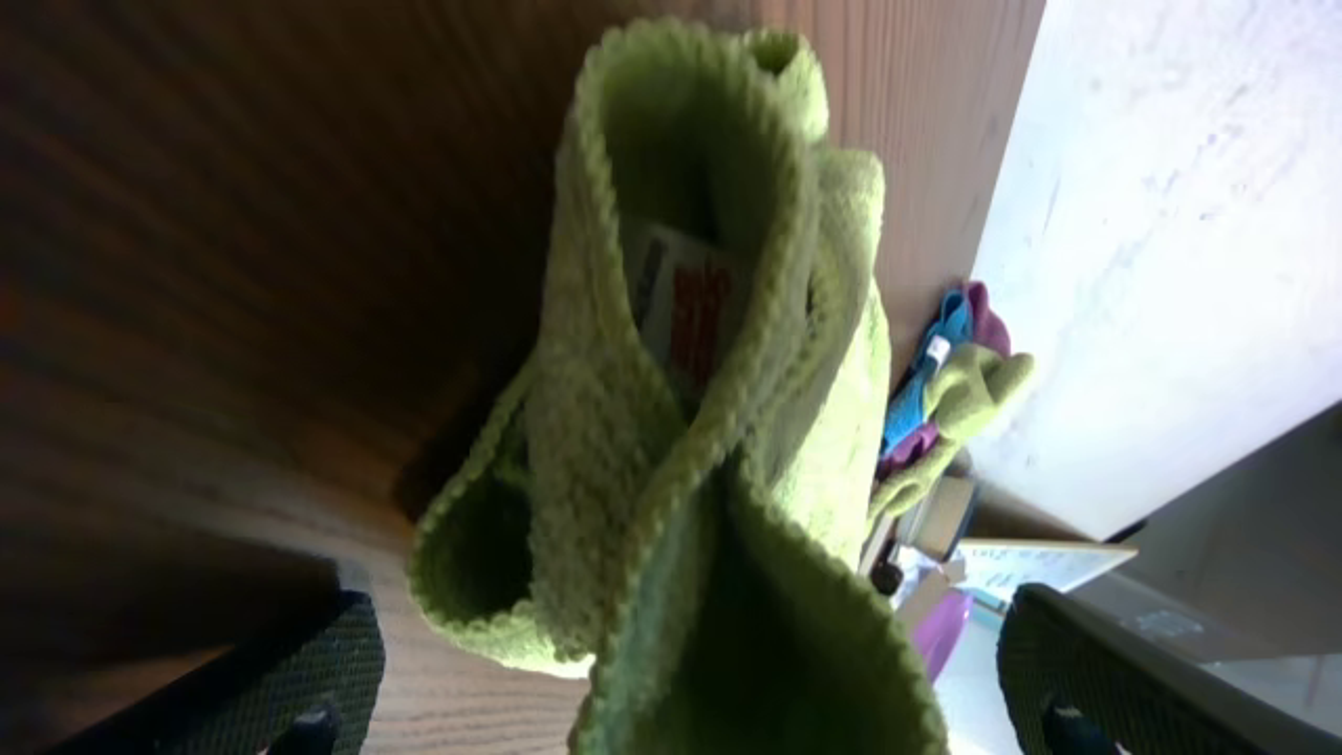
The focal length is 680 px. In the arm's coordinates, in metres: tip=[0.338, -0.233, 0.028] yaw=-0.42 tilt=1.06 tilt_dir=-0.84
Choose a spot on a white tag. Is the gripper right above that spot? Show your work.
White tag: pixel (686, 282)
Spot straight below the gripper: (535, 537)
Gap right in the picture ≈ 0.023 m
Gap up in the picture ≈ 0.040 m
Picture right, in the arm's axes = (cos(yaw), sin(yaw)) = (cos(-0.42), sin(-0.42)) = (0.913, -0.408)
Picture up, in the arm's axes = (-sin(yaw), cos(yaw)) = (0.408, 0.913)
Move = gap right · picture right + gap up · picture up = 0.023 · (0.913, -0.408) + 0.040 · (0.408, 0.913) = (0.037, 0.027) m
Goal = tip + move = (0.338, -0.233) + (0.037, 0.027) = (0.375, -0.206) m
Length of the move = √(0.037² + 0.027²) = 0.046 m
Lined up (within 0.02 m)? 0.046 ≥ 0.02, so no
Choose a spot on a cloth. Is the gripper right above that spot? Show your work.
Cloth: pixel (640, 535)
Spot straight below the gripper: (535, 537)
Gap right in the picture ≈ -0.008 m (measured parallel to the ground, though from here the point appears right of the landing spot)
Gap up in the picture ≈ 0.036 m
Picture right, in the arm's axes = (cos(yaw), sin(yaw)) = (cos(-0.42), sin(-0.42)) = (0.913, -0.408)
Picture up, in the arm's axes = (-sin(yaw), cos(yaw)) = (0.408, 0.913)
Move = gap right · picture right + gap up · picture up = -0.008 · (0.913, -0.408) + 0.036 · (0.408, 0.913) = (0.007, 0.036) m
Goal = tip + move = (0.338, -0.233) + (0.007, 0.036) = (0.345, -0.197) m
Length of the move = √(0.007² + 0.036²) = 0.037 m
Lined up (within 0.02 m)? 0.037 ≥ 0.02, so no
